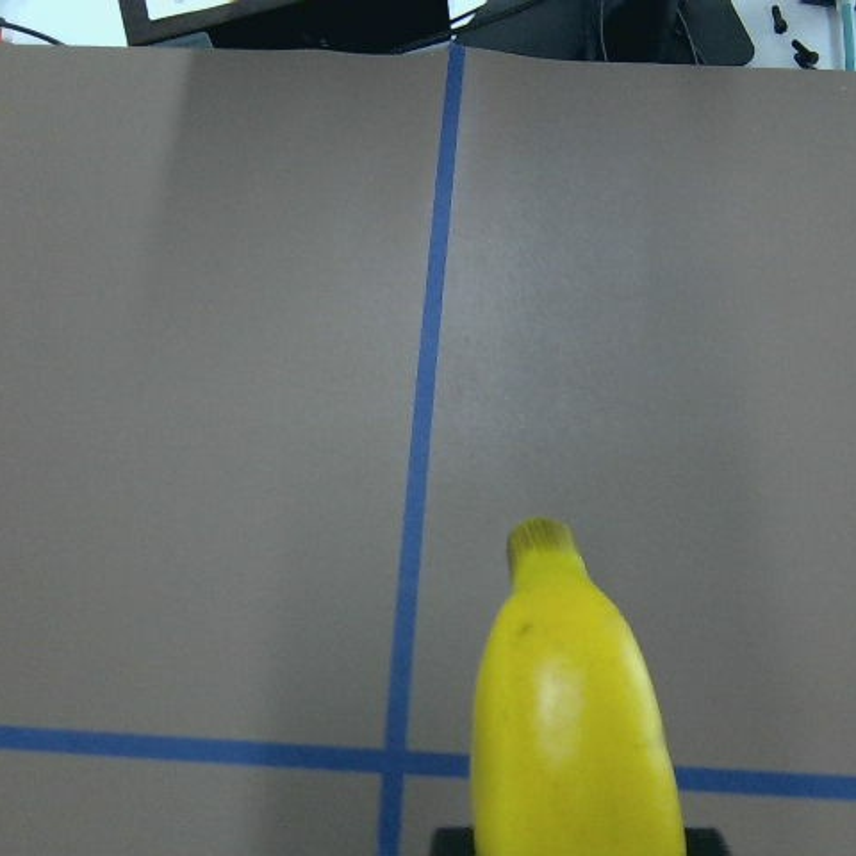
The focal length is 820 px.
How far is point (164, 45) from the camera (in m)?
0.571
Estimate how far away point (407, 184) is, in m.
0.479
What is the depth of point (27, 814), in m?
0.369
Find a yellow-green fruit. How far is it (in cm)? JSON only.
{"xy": [573, 776], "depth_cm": 14.2}
